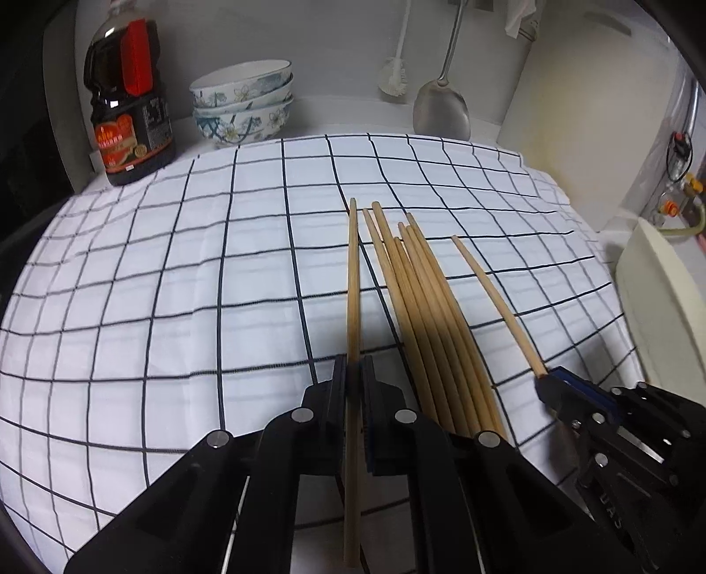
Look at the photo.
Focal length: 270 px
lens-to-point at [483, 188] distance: 264 millimetres
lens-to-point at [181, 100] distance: 237 millimetres
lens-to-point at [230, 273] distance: 153 millimetres
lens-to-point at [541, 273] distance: 193 millimetres
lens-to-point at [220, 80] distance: 199 millimetres
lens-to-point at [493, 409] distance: 118 millimetres
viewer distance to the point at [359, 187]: 224 millimetres
